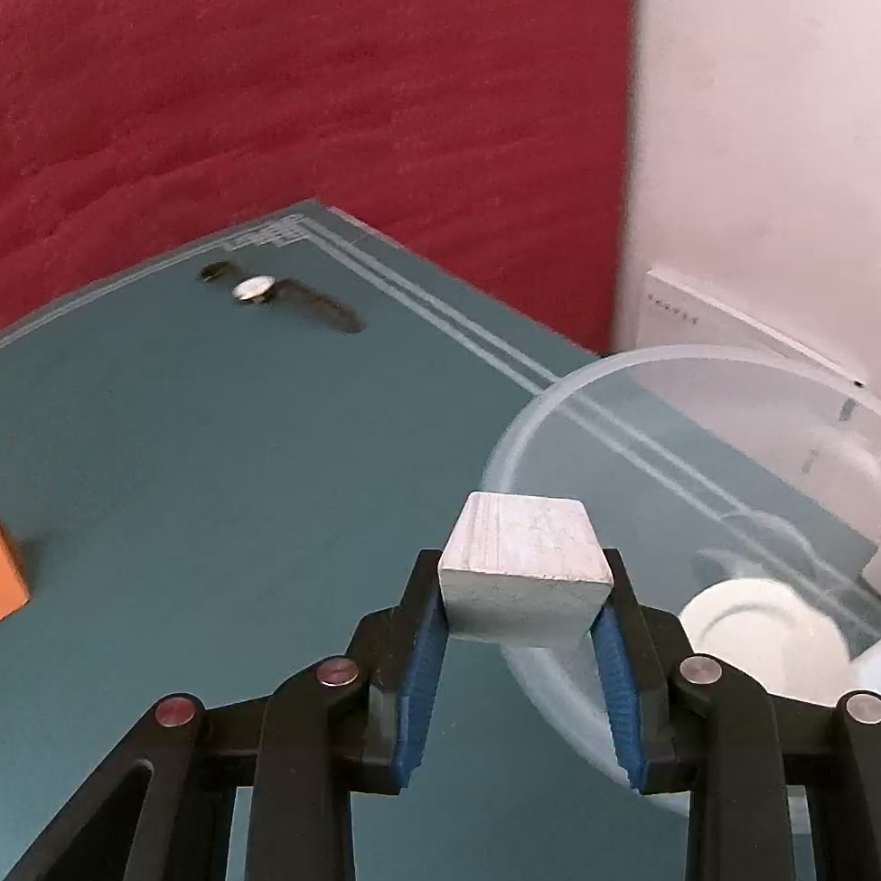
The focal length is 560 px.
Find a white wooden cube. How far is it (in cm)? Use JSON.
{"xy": [523, 564], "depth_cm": 10.3}
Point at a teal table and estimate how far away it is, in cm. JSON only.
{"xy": [205, 436], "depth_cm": 25.9}
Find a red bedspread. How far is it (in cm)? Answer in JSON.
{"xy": [205, 11], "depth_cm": 34.4}
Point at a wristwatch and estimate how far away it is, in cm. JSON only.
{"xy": [276, 292], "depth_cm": 36.4}
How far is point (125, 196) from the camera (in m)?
0.391
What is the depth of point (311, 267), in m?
0.404
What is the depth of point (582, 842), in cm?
13.2
